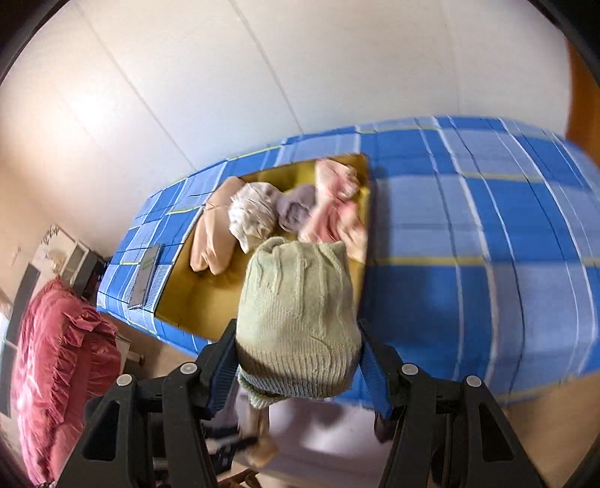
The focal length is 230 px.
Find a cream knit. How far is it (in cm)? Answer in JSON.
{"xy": [296, 336], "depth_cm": 9.1}
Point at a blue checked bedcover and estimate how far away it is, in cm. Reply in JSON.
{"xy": [482, 278], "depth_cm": 18.8}
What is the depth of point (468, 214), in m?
0.23
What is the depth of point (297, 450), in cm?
39.0
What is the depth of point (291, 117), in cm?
46.5
